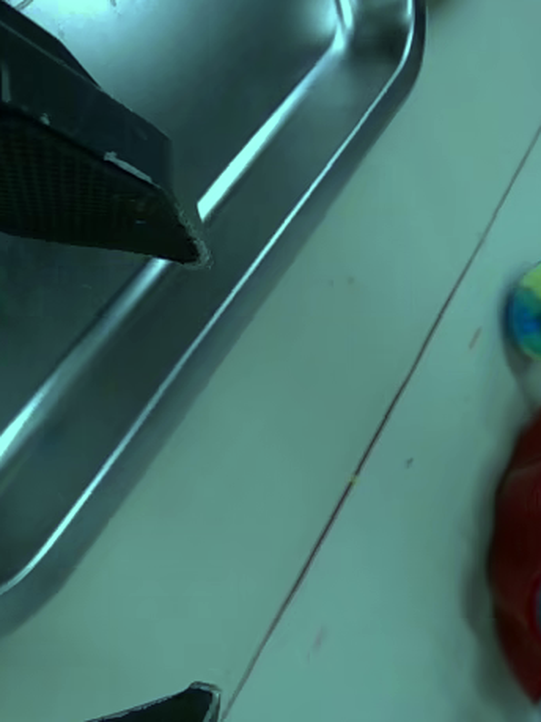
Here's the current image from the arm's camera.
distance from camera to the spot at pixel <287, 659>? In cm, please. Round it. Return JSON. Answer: {"estimate_cm": 23}
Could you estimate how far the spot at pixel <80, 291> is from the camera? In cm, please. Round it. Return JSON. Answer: {"estimate_cm": 17}
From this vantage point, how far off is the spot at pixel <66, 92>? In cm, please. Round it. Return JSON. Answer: {"estimate_cm": 6}
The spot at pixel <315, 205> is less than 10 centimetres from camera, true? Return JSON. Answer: {"estimate": false}
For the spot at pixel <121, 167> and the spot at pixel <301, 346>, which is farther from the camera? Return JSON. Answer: {"estimate": "spot at pixel <301, 346>"}
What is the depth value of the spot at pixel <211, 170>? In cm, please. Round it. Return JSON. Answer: {"estimate_cm": 21}
